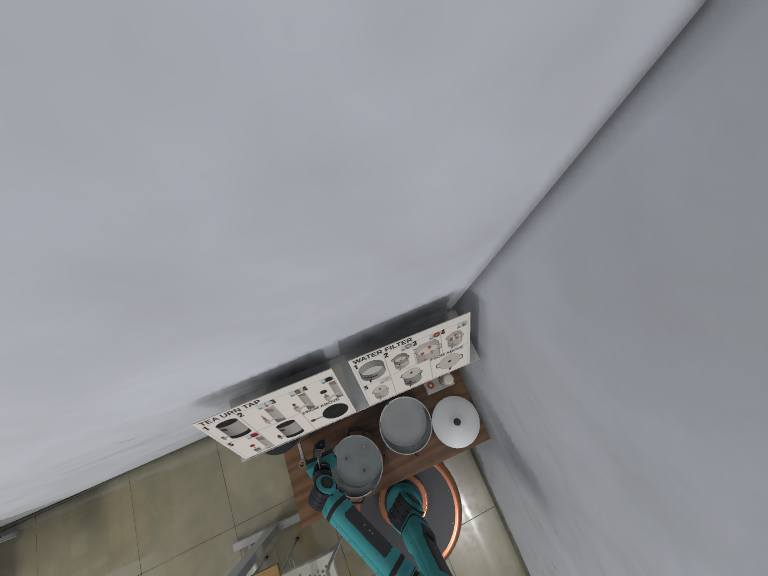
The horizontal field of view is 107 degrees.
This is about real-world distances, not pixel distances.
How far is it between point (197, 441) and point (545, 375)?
7.339 ft

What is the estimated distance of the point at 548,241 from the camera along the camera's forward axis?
569 mm

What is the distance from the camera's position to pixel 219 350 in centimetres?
56.9

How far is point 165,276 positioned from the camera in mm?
304

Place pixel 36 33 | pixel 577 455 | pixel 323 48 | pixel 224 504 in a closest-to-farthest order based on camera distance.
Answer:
1. pixel 36 33
2. pixel 323 48
3. pixel 577 455
4. pixel 224 504

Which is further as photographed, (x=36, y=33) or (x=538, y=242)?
(x=538, y=242)

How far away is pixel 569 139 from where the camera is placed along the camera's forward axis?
1.279 ft

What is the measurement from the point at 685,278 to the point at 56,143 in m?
0.611

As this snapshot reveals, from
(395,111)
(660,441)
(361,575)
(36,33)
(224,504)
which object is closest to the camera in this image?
(36,33)

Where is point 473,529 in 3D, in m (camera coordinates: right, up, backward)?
(0.585, -1.577, -1.865)

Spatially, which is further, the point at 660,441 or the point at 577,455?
the point at 577,455

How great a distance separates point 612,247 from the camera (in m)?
0.444

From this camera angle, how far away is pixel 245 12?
14.6 cm

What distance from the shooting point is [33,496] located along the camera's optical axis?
1251 millimetres

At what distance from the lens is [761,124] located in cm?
26.2

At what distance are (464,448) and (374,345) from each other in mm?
731

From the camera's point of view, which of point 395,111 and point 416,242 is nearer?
point 395,111

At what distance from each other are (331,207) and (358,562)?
93.17 inches

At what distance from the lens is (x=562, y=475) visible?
2.853 feet

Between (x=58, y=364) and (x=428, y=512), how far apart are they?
1.731 m

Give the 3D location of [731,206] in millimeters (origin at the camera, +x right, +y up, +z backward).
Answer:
(365, 86, -300)

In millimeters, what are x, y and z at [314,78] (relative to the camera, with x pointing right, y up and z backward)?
(-46, 138, -188)

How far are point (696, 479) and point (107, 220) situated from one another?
0.825 metres
